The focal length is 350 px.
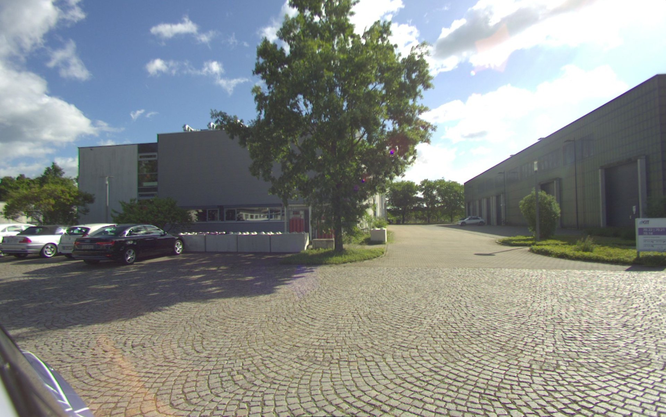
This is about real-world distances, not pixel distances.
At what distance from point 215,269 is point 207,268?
0.57 metres

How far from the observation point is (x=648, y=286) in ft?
24.0

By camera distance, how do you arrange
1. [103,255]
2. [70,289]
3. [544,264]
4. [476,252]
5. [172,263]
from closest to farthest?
1. [70,289]
2. [544,264]
3. [103,255]
4. [172,263]
5. [476,252]

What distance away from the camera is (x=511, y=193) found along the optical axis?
51.8 metres

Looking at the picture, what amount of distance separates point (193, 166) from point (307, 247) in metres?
17.2

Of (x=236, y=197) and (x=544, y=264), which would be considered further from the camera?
(x=236, y=197)

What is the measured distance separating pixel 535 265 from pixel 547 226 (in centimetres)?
1109

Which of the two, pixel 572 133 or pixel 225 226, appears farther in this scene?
pixel 572 133

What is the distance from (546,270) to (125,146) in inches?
1267

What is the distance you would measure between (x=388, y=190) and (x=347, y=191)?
1564mm

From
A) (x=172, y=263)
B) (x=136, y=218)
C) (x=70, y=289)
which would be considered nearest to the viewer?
(x=70, y=289)

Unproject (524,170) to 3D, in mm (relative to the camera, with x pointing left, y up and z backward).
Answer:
(-26360, 4843, -46313)

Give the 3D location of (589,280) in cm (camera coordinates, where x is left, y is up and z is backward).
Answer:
(-616, -166, -813)

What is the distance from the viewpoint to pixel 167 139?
96.5ft

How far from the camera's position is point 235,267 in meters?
11.7

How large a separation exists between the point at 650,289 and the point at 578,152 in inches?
1236

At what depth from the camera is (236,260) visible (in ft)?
44.0

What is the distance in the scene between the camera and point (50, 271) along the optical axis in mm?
11674

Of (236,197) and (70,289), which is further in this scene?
(236,197)

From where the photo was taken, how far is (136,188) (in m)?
29.9

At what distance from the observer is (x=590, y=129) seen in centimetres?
3042

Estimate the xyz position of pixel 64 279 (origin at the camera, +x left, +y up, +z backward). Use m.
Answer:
(7.72, -2.05, -10.14)

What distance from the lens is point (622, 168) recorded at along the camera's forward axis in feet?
88.3
